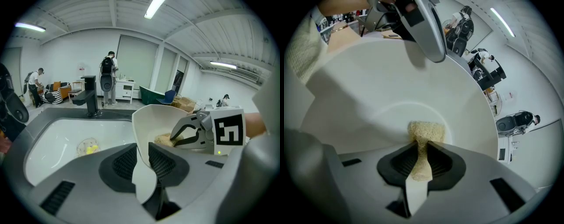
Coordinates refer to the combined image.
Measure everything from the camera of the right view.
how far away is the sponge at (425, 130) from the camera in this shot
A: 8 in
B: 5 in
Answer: B
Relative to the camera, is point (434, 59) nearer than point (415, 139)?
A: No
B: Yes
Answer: B
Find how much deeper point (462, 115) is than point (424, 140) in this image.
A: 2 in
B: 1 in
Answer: B
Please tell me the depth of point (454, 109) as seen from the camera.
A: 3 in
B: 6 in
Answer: B
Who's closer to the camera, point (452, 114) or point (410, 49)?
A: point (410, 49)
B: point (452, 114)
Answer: A
